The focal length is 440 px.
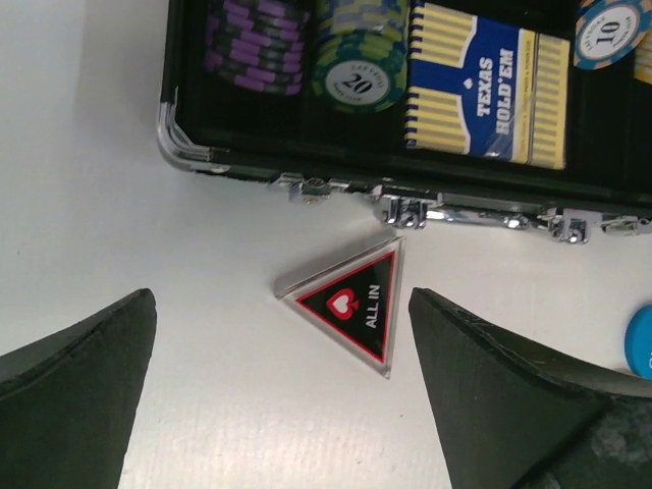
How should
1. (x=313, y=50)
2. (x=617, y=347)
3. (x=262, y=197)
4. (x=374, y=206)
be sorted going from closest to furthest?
(x=313, y=50) < (x=262, y=197) < (x=374, y=206) < (x=617, y=347)

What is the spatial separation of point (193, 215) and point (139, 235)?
0.96 inches

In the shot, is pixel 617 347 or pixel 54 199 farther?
pixel 617 347

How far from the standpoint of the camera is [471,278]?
9.68 inches

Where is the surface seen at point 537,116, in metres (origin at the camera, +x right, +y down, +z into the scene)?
(0.103, -0.063, 0.224)

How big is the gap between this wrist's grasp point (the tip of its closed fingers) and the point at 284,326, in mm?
60

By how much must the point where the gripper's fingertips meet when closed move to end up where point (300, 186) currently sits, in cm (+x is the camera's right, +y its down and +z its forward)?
(0.5, -4.0, 1.9)

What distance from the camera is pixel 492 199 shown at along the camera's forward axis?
200 millimetres

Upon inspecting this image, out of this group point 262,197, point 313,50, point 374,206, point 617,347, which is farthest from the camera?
point 617,347

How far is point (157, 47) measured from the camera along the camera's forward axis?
181 mm

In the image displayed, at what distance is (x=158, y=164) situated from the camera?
18.2 centimetres

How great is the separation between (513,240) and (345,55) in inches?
5.84

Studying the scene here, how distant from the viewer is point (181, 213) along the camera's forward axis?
186mm

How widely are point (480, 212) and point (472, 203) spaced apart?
0.031 meters

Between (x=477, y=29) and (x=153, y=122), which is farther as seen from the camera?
(x=477, y=29)

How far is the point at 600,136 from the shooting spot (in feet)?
0.856

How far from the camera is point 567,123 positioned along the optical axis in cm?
23.4

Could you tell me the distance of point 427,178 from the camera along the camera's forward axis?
189 mm

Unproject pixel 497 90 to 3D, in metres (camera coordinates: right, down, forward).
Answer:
(0.081, -0.073, 0.214)

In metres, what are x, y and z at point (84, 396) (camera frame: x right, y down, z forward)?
(-0.053, 0.034, 0.091)

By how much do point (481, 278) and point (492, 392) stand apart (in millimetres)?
163

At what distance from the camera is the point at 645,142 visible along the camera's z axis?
0.848ft

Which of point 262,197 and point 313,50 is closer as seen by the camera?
point 313,50

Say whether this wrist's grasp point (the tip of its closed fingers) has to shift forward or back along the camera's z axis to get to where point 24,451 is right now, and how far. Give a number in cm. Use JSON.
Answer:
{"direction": "back", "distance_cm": 7.9}

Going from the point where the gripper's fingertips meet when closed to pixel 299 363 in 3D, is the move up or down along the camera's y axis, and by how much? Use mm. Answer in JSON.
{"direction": "down", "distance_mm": 38}

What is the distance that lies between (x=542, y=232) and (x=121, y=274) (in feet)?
0.753

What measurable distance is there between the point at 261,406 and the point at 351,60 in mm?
156
